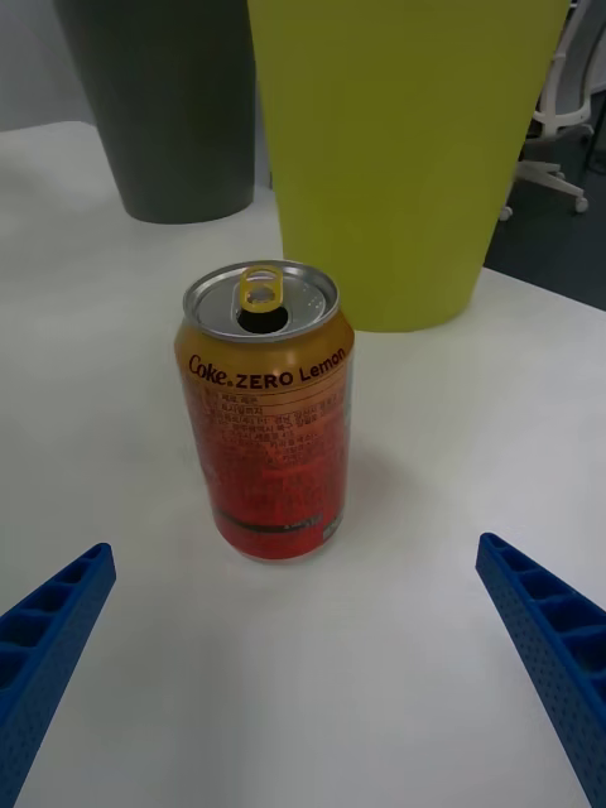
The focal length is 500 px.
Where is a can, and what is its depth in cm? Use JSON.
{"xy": [267, 412], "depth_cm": 16.9}
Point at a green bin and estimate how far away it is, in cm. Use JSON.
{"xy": [399, 153], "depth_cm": 29.3}
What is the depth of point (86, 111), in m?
1.02
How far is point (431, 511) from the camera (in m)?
0.26
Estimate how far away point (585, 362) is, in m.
0.35
